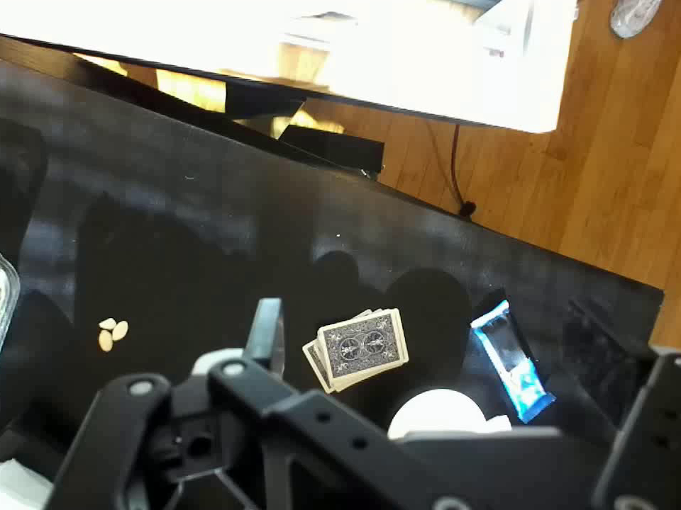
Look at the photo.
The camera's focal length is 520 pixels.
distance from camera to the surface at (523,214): 144 cm
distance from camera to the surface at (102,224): 52 cm
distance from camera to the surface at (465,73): 57 cm
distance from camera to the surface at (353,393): 59 cm
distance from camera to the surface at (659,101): 150 cm
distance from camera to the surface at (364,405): 59 cm
